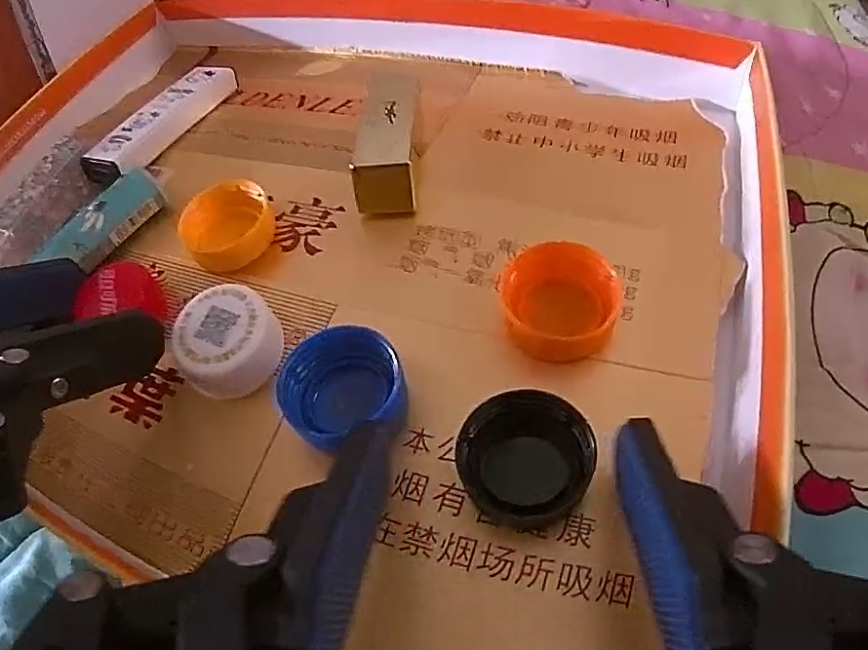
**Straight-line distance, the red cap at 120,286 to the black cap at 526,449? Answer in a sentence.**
My estimate is 12.6 centimeters.

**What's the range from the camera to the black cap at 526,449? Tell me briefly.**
Close to 13.4 centimeters.

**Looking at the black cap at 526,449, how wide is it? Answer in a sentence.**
That'd be about 3.1 centimeters.

